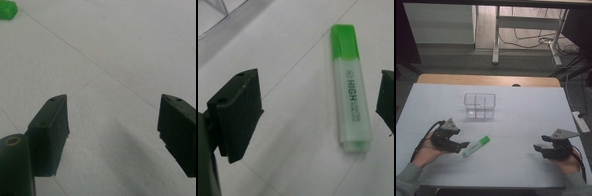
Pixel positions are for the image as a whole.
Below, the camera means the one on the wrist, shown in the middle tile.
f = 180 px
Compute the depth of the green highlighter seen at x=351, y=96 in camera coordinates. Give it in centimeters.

14.9 centimeters

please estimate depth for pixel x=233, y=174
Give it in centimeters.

14.2 centimeters

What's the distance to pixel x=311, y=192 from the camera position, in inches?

5.4 inches

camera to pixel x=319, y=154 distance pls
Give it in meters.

0.146 meters

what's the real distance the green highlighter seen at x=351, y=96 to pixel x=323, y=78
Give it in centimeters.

3.4 centimeters

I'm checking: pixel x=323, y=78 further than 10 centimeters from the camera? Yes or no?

Yes

